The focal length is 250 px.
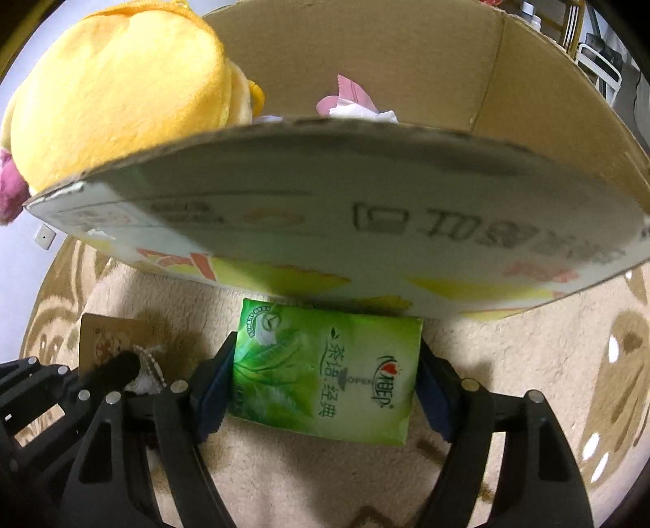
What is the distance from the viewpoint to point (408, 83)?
0.400 feet

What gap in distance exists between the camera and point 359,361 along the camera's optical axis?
0.087 metres

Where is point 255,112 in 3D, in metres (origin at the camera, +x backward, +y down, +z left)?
(-0.097, -0.073, 0.032)

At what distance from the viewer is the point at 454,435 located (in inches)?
2.19

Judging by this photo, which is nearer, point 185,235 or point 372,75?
point 185,235

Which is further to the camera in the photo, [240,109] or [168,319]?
[168,319]

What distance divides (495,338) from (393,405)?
0.232 feet

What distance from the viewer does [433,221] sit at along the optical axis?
3.1cm

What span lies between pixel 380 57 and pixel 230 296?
169 mm

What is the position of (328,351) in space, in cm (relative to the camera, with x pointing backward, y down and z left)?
(-8.9, 3.0, -0.1)

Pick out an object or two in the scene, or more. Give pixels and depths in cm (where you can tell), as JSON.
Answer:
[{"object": "green tissue pack", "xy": [325, 366], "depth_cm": 8.7}, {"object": "tag", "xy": [110, 341]}, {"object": "cardboard box", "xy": [325, 227], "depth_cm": 3.9}]

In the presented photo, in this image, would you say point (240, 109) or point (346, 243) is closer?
point (346, 243)

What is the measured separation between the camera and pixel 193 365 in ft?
0.398

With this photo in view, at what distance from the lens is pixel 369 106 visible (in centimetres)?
12.9

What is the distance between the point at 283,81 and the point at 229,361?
0.172 meters

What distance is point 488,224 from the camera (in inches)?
1.12

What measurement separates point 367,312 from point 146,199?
0.335ft

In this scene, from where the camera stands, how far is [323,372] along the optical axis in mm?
86
